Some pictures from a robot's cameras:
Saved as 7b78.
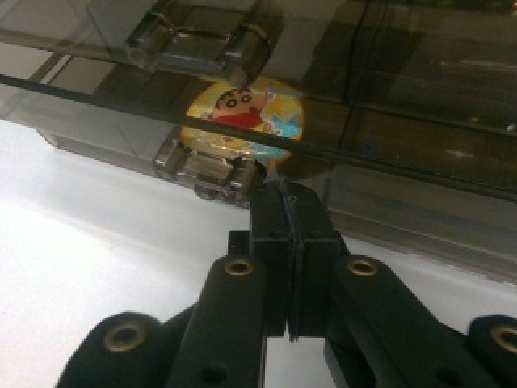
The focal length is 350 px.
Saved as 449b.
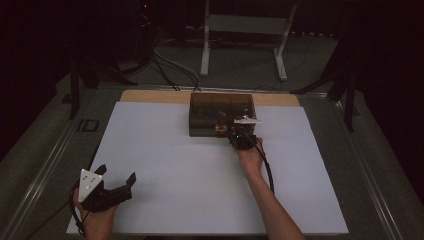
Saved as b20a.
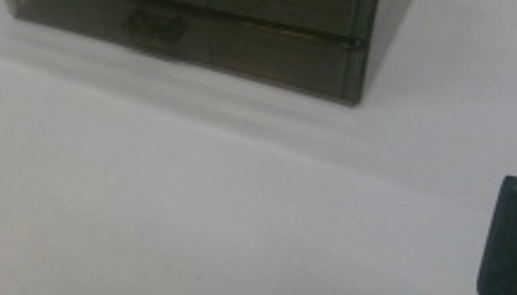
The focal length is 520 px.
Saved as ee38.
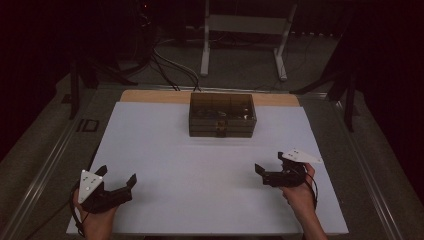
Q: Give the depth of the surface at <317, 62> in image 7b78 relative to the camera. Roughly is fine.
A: approximately 8 centimetres
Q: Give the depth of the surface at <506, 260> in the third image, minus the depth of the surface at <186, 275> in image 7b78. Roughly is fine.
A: -6 centimetres
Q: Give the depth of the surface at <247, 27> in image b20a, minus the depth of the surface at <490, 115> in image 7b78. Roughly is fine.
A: 18 centimetres
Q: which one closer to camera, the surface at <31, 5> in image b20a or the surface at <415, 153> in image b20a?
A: the surface at <415, 153> in image b20a
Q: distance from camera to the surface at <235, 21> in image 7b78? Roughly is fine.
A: approximately 8 centimetres
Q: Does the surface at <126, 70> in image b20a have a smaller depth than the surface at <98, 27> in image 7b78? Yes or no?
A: no
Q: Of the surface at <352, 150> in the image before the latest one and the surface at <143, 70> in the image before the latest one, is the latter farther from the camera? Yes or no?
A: yes
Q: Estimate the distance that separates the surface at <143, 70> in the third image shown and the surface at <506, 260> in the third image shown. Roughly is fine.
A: approximately 23 centimetres
